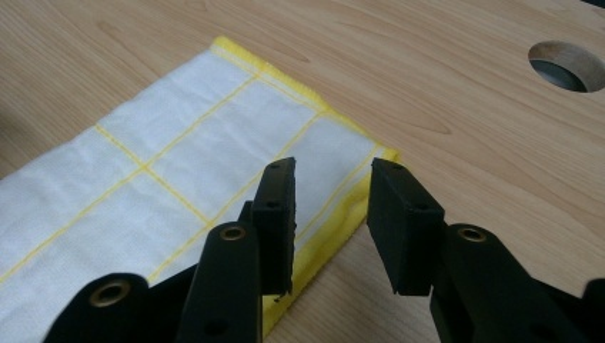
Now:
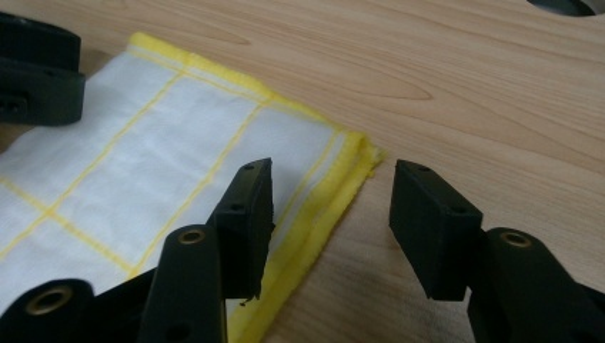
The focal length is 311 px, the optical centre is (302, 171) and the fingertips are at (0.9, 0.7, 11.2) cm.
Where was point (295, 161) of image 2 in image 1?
[344, 160]
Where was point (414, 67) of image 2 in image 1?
[439, 107]
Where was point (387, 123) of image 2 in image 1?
[413, 146]
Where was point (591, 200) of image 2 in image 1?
[557, 230]
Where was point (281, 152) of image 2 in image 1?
[335, 152]
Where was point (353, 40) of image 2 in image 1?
[393, 75]
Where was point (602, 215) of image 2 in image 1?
[563, 242]
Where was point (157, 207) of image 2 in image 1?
[233, 178]
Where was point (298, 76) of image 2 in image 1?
[348, 96]
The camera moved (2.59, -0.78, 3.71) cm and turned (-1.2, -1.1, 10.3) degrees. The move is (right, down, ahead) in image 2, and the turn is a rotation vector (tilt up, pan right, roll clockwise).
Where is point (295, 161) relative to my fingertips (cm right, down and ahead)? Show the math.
In image 1: (344, 160)
Lens distortion: small
Without the rotation = (344, 160) rotated by (1.2, 1.1, -10.3) degrees = (347, 146)
Parallax in x = 347 − 295 = 52 px
Pixels from centre = 347 − 302 = 45 px
Depth = (focal length × move right − pixels from centre × move ahead) ÷ parallax = (311 × 2.59 − 45 × 3.71) ÷ 52 = (805.49 − 166.95) ÷ 52 = 638.54 ÷ 52 = 12.3 cm
Right of the camera = (x − centre x) × depth ÷ focal length = (295 − 302) × 12.3 ÷ 311 = -0.3 cm
Down from the camera = (y − centre y) × depth ÷ focal length = (161 − 171) × 12.3 ÷ 311 = -0.4 cm
Offset = (right, down, depth) − fingertips = (-0.3, -0.4, 12.3) − (0.9, 0.7, 11.2) = (-1.2, -1.1, 1.1) cm
Between the fingers? maybe
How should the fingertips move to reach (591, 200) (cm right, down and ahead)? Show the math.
In image 1: (557, 230)
Lens distortion: small
Without the rotation = (557, 230) rotated by (1.2, 1.1, -10.3) degrees = (573, 177)
Parallax in y = 177 − 200 = -23 px
Pixels from centre = 177 − 171 = 6 px
Depth = (focal length × move down − pixels from centre × move ahead) ÷ parallax = (311 × (-0.78) − 6 × 3.71) ÷ (-23) = (-242.58 − 22.26) ÷ (-23) = -264.84 ÷ (-23) = 11.5 cm
Right of the camera = (x − centre x) × depth ÷ focal length = (591 − 302) × 11.5 ÷ 311 = 10.7 cm
Down from the camera = (y − centre y) × depth ÷ focal length = (200 − 171) × 11.5 ÷ 311 = 1.1 cm
Offset = (right, down, depth) − fingertips = (10.7, 1.1, 11.5) − (0.9, 0.7, 11.2) = (9.8, 0.4, 0.3) cm
Between the fingers? no
